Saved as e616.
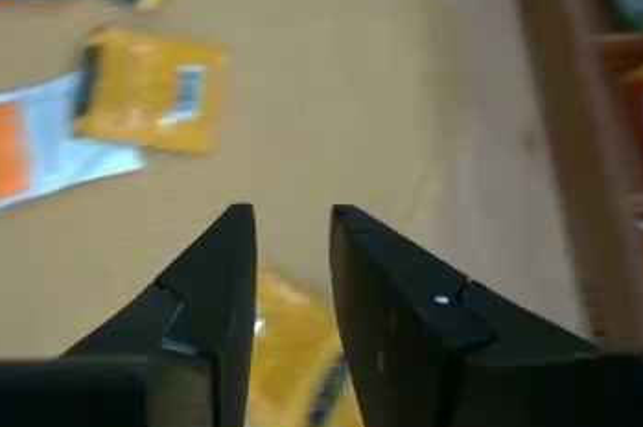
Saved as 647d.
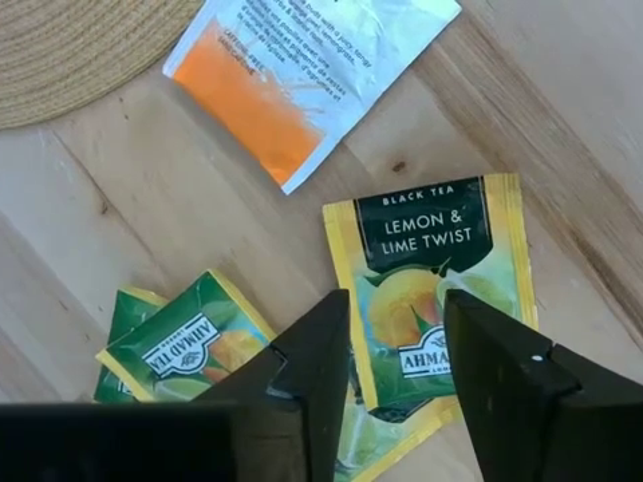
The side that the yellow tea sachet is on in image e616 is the left.
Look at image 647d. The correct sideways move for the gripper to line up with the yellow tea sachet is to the left.
